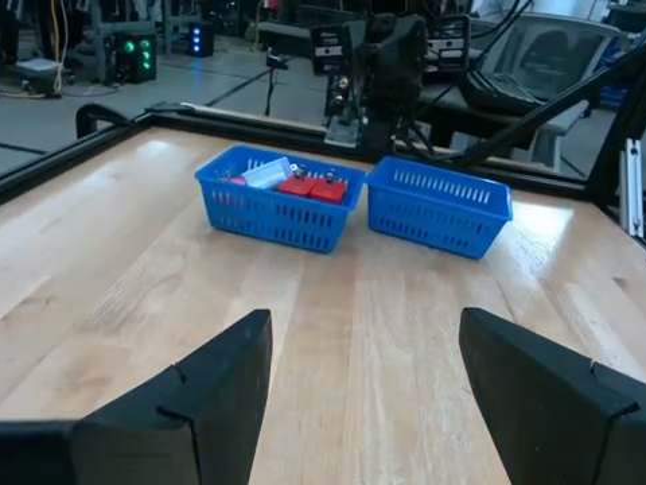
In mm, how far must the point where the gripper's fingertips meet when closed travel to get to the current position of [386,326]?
240

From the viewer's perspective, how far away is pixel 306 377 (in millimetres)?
283

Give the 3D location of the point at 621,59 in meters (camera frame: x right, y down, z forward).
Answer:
(0.410, -0.251, 0.595)

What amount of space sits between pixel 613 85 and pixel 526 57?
1.260 metres

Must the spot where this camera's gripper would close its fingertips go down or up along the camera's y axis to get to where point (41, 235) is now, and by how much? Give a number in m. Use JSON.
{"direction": "up", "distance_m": 0.027}

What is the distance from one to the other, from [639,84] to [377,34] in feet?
1.299

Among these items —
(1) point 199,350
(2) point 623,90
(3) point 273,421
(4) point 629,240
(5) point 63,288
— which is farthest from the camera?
(2) point 623,90

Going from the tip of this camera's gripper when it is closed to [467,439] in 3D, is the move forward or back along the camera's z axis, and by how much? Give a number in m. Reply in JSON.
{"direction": "forward", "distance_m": 0.149}

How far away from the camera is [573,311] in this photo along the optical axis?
398mm

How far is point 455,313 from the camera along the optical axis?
37.0 centimetres

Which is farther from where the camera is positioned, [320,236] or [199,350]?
[320,236]

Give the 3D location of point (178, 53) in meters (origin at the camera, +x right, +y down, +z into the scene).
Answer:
(-1.867, -2.438, 5.622)

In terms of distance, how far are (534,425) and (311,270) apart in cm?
32.6

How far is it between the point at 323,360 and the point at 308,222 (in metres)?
0.148

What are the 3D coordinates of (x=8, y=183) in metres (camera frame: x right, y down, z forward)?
(-0.313, -0.058, 0.431)

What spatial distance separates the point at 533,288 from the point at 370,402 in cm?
23.9

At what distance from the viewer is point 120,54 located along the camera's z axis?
4.287m

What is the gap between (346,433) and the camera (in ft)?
0.822

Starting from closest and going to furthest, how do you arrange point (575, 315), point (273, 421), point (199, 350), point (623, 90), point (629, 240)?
1. point (199, 350)
2. point (273, 421)
3. point (575, 315)
4. point (629, 240)
5. point (623, 90)

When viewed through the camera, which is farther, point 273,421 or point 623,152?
point 623,152

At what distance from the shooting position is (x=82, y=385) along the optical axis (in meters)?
0.252

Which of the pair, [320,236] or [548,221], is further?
[548,221]

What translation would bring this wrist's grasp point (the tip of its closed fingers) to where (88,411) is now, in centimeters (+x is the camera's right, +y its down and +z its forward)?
(-14.0, 7.3, 12.9)

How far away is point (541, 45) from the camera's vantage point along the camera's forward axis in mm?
1649

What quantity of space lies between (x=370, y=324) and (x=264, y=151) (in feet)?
0.807

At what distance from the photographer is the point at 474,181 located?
0.520m

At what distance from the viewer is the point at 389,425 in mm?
260
